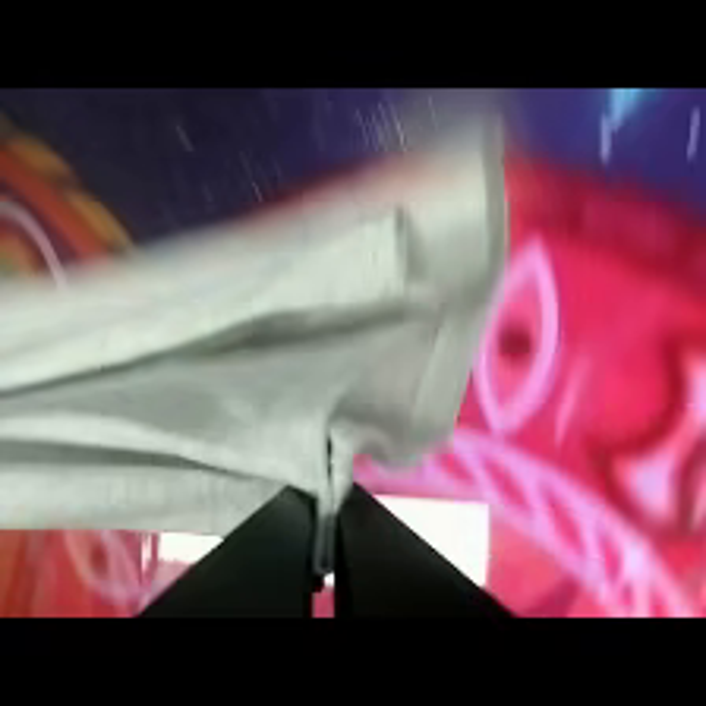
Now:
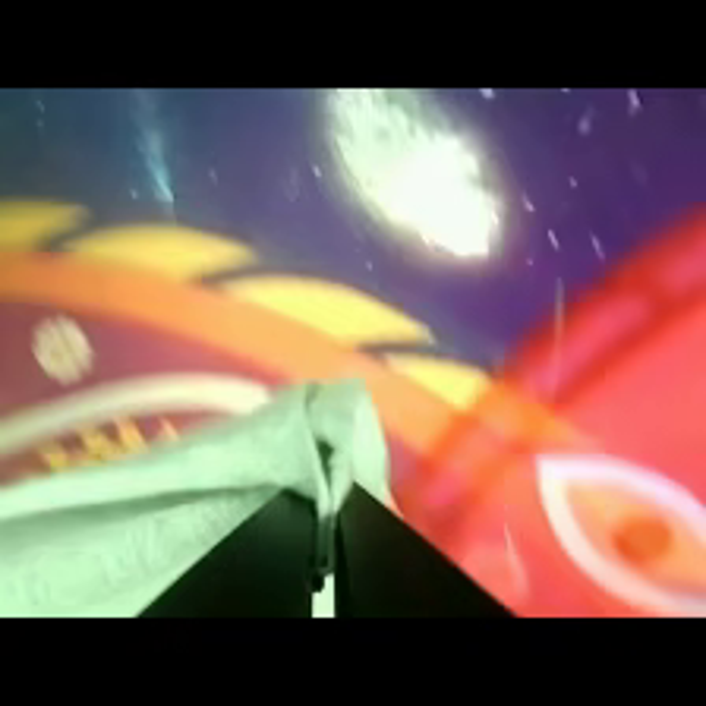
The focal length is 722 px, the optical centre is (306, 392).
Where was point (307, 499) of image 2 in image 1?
on the gripper
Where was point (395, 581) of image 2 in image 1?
on the gripper
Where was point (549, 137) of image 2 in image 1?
out of view
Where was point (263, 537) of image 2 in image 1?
on the gripper
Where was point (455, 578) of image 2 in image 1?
on the gripper
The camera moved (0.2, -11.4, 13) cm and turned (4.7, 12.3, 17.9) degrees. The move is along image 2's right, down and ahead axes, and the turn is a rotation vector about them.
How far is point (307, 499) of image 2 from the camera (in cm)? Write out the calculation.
In image 1: it moves with the camera, so can't triangulate
Depth ≈ 14.5 cm
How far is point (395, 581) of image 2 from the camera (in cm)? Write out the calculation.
In image 1: it moves with the camera, so can't triangulate
Depth ≈ 10.9 cm
